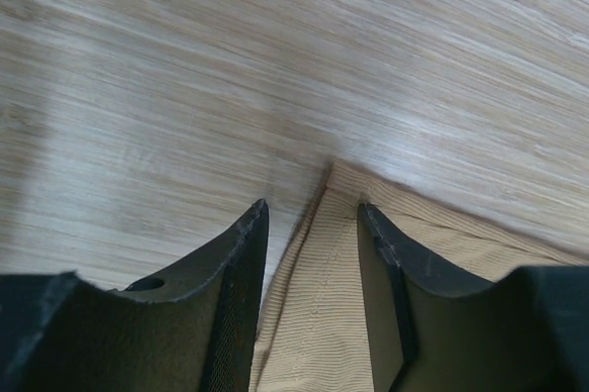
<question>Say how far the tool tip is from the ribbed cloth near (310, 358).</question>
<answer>3.1 inches.</answer>
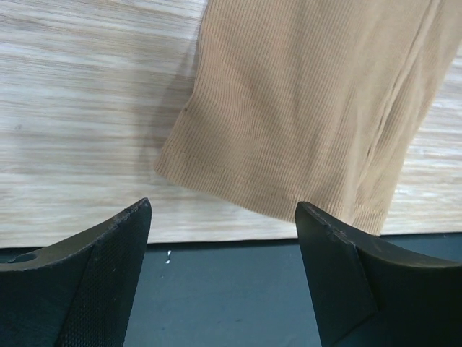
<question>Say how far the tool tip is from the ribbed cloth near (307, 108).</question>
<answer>3.1 inches.</answer>
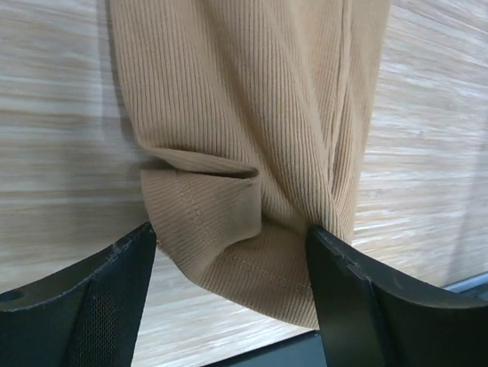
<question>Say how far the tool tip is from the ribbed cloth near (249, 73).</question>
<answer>2.6 inches.</answer>
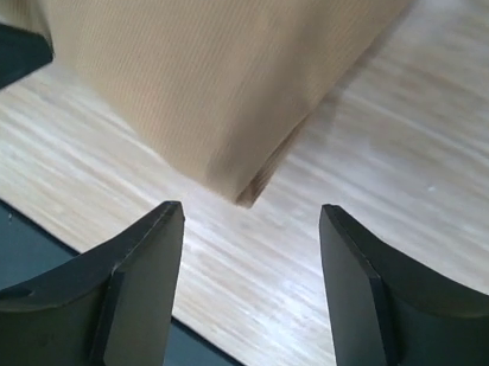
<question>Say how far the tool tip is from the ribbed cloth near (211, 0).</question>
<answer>3.0 inches.</answer>
